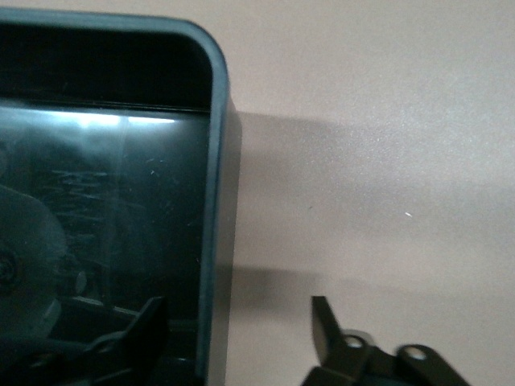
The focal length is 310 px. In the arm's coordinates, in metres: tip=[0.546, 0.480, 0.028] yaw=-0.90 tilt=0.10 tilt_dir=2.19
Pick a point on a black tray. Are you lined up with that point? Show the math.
Black tray: pixel (211, 200)
Spot straight below the gripper: (239, 307)
Gap right in the image: about 0.004 m
Gap up in the image: about 0.066 m
Image right, in the arm's axes = (cos(yaw), sin(yaw)) = (cos(-0.90), sin(-0.90)) = (0.622, -0.783)
Image up, in the arm's axes = (-sin(yaw), cos(yaw)) = (0.783, 0.622)
Move = gap right * image right + gap up * image up = 0.004 * (0.622, -0.783) + 0.066 * (0.783, 0.622) = (0.054, 0.038) m
Goal = tip + move = (0.546, 0.480) + (0.054, 0.038) = (0.600, 0.518) m
Distance to move = sqrt(0.054^2 + 0.038^2) = 0.066 m
Lined up (within 0.02 m)? 0.066 >= 0.02, so no
